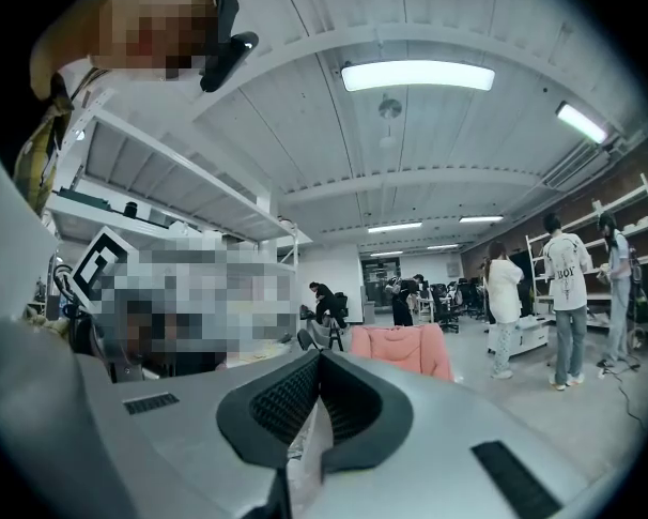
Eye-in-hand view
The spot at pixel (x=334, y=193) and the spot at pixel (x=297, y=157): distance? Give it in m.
Approx. 0.79m
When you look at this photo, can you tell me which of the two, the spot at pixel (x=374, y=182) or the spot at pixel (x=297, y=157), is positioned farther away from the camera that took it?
The spot at pixel (x=374, y=182)
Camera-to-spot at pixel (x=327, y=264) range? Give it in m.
Approx. 5.44m
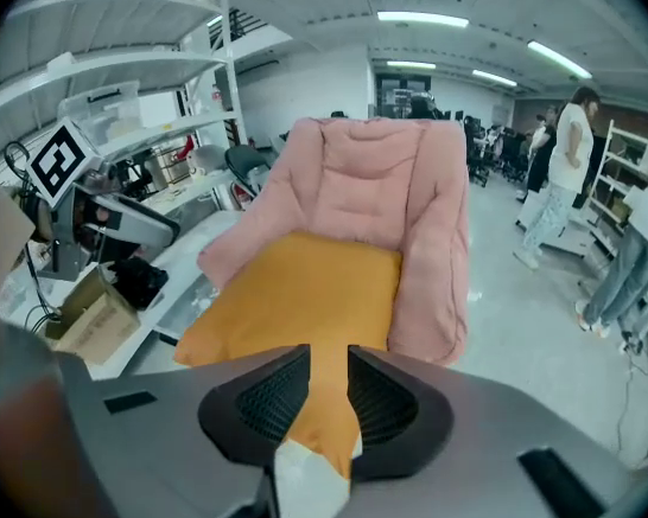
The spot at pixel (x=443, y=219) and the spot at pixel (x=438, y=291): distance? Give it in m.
Approx. 0.21m
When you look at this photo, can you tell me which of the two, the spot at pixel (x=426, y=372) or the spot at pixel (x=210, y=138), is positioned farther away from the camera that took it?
The spot at pixel (x=210, y=138)
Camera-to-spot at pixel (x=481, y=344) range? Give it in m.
Approx. 0.73m
